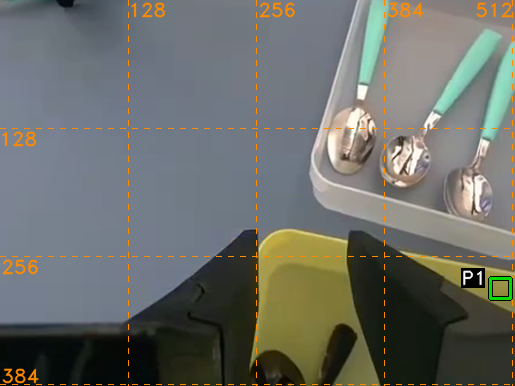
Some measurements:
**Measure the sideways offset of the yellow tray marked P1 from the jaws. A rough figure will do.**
right: 13 cm

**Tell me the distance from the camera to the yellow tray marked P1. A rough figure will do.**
~23 cm

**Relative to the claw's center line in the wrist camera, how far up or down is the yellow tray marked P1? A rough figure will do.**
down: 9 cm

